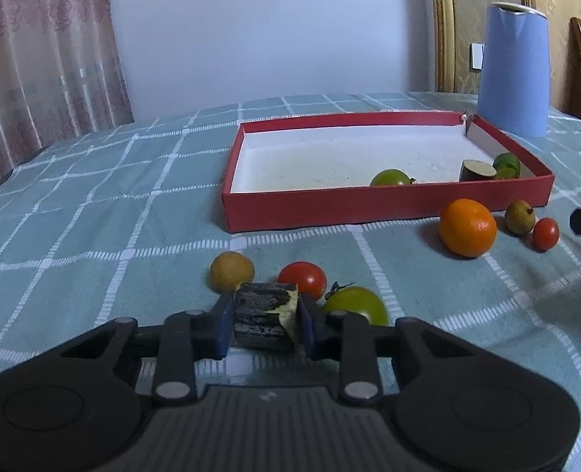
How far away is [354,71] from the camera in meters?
1.02

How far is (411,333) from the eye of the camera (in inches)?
3.48

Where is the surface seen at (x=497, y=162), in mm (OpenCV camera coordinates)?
(212, -71, 271)

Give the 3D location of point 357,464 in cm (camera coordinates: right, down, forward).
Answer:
(1.2, 3.8, 4.3)

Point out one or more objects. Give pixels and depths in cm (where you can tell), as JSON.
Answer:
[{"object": "red tomato", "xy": [304, 279]}, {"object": "tan round fruit", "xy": [232, 271], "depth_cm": 18.4}, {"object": "green tomato", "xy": [361, 298], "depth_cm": 14.9}, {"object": "curtain", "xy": [19, 56], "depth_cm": 57.6}, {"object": "red tray", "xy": [384, 202], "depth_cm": 23.3}, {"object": "checked green tablecloth", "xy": [75, 215], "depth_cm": 28.7}]

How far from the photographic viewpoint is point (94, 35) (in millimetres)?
922

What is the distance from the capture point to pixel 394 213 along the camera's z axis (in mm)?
240

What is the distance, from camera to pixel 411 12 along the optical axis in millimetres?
851

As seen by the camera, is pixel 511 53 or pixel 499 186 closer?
pixel 499 186

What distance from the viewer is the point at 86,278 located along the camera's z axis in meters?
0.21

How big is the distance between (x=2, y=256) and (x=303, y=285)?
1.007ft

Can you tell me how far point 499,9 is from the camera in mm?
344

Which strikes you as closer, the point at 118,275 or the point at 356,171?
the point at 118,275

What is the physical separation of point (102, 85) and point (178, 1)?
1.541ft

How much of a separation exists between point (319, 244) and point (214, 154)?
22.5cm

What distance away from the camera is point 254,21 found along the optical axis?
0.94 meters

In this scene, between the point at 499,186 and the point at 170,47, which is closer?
the point at 499,186

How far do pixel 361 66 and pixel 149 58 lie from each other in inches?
32.19
